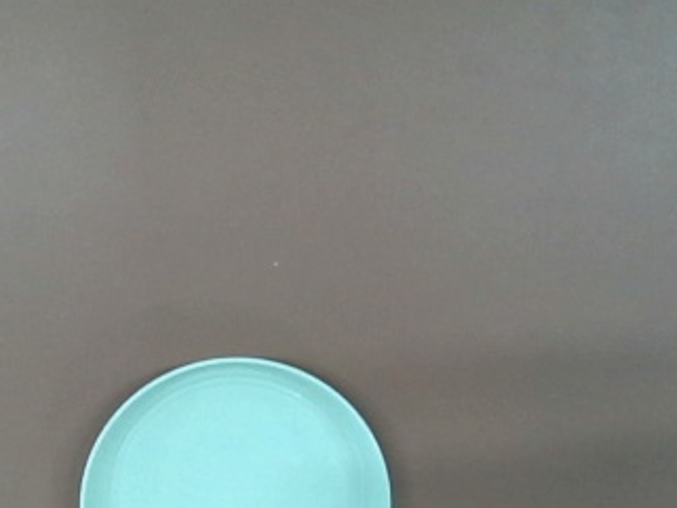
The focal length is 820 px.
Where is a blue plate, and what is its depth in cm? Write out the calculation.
Position in the image: (237, 479)
Opposite edges: (81, 505), (389, 505)
Apparent size = 389 - 81 = 308 px
Actual size ≈ 19.9 cm
Depth = focal length * actual size / apparent size = 820 * 19.9 / 308 = 53.0 cm
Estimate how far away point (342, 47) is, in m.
0.496
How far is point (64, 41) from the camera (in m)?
0.494
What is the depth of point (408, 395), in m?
0.532
